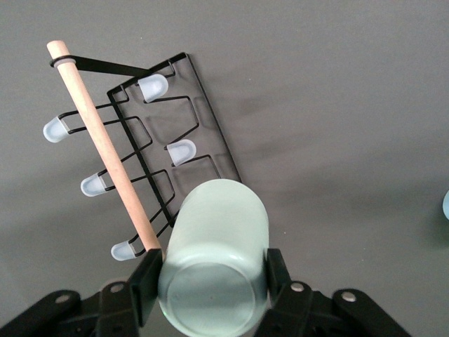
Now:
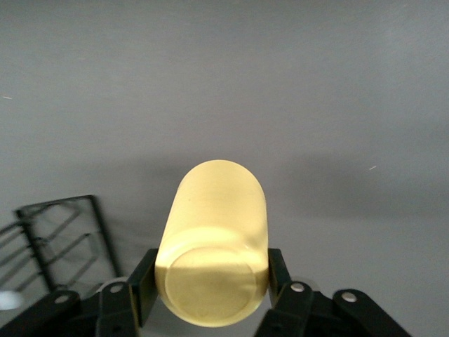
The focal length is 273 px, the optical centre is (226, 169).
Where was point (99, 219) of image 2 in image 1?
[196, 79]
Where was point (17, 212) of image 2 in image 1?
[108, 97]
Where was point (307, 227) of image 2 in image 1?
[430, 17]
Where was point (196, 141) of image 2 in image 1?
out of view
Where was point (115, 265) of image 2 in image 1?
[219, 132]
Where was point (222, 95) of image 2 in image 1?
out of view
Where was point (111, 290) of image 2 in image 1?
on the gripper
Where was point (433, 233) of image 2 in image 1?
out of view
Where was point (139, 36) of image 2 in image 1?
out of view
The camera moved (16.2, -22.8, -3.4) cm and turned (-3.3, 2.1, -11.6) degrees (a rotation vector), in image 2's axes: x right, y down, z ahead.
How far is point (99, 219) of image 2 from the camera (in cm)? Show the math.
Same point in image 1: (196, 79)
Lens distortion: small
Without the rotation = (196, 79) rotated by (3.3, -2.1, 11.6) degrees = (206, 56)
Parallax in y = 56 - 219 = -163 px
Pixels from centre = 56 - 169 = -113 px
Depth = (focal length × move down - pixels from centre × move ahead) / parallax = (273 × (-22.8) - (-113) × (-3.4)) / (-163) = (-6224.4 - 384.2) / (-163) = -6608.6 / (-163) = 40.5 cm
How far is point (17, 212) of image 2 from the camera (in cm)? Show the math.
Same point in image 1: (108, 97)
Lens distortion: small
Without the rotation = (108, 97) rotated by (3.3, -2.1, 11.6) degrees = (113, 54)
Parallax in y = 54 - 212 = -158 px
Pixels from centre = 54 - 169 = -115 px
Depth = (focal length × move down - pixels from centre × move ahead) / parallax = (273 × (-22.8) - (-115) × (-3.4)) / (-158) = (-6224.4 - 391) / (-158) = -6615.4 / (-158) = 41.9 cm
